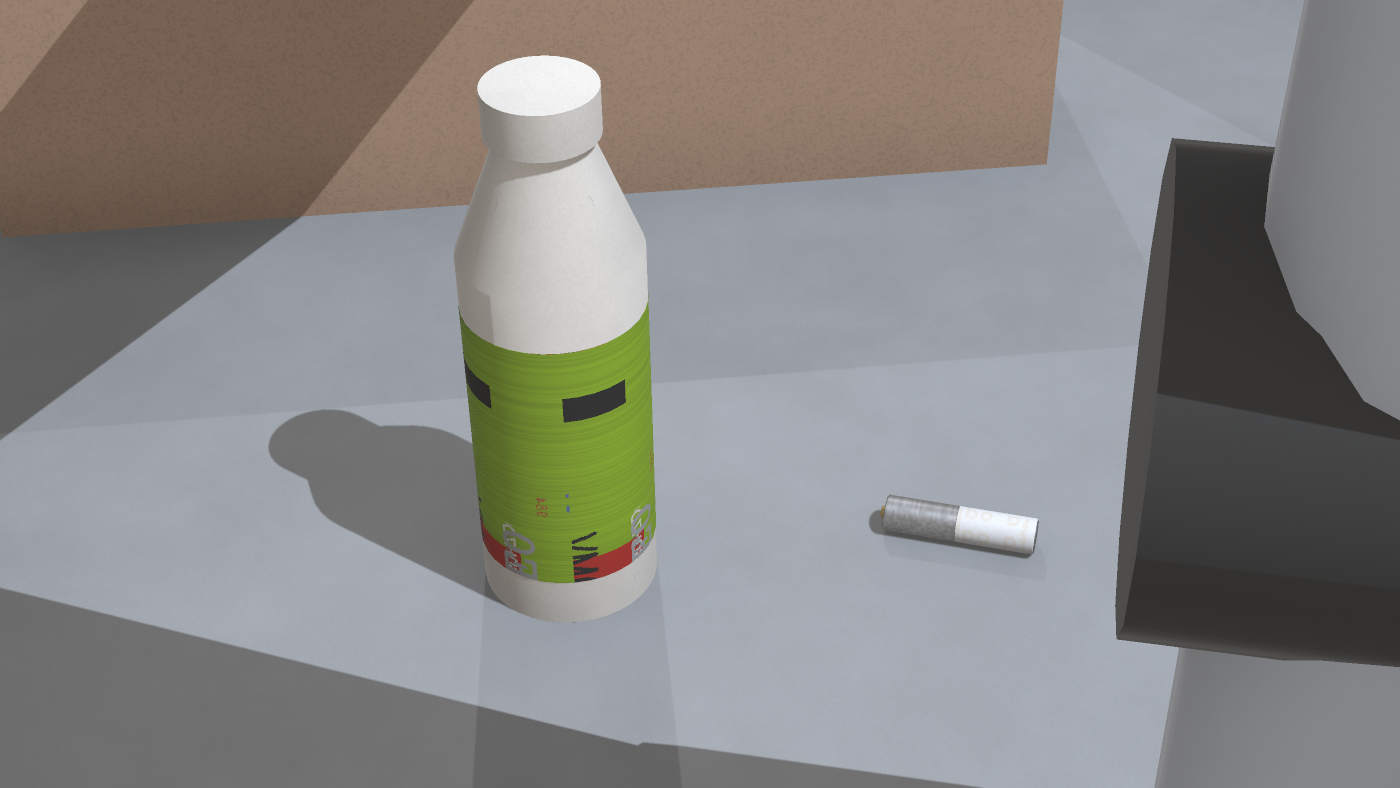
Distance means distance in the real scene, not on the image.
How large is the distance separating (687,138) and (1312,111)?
0.47 m

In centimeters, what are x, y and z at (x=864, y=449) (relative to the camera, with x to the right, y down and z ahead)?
(5.1, 1.7, 63.9)

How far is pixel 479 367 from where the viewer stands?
1.759ft

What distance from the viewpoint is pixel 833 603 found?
584mm

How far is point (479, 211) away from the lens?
51.6cm

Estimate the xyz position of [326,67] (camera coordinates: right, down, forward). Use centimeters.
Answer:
(-12.9, -11.2, 71.4)

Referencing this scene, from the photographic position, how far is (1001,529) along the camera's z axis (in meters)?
0.59

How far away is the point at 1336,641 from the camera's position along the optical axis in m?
0.32

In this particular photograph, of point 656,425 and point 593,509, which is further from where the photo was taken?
point 656,425

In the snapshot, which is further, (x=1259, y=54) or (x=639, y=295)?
(x=1259, y=54)

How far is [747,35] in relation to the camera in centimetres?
72.4

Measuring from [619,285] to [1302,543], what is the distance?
24.5 centimetres

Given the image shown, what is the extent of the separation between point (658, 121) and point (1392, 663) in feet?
1.49

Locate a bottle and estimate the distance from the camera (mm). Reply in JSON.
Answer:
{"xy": [556, 351], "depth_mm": 522}

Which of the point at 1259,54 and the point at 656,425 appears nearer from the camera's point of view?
the point at 656,425

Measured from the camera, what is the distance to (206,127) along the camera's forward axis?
2.371 ft

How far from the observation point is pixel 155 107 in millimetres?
716

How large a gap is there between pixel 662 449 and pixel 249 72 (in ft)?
0.67
